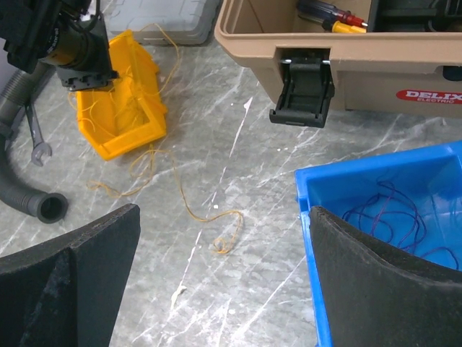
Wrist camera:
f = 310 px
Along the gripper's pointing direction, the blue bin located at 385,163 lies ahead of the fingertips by 11.0 centimetres.
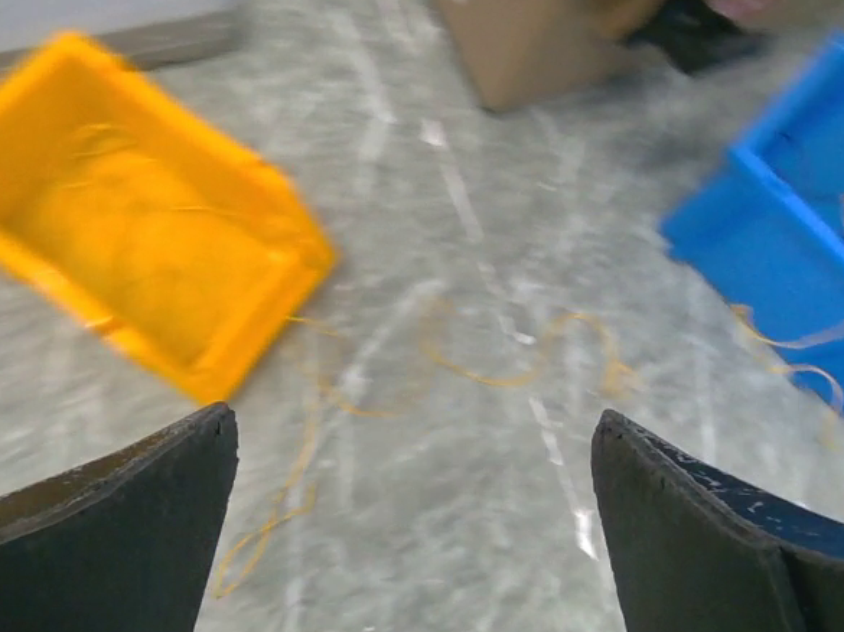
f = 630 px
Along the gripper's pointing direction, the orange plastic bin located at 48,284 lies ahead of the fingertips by 12.3 centimetres.
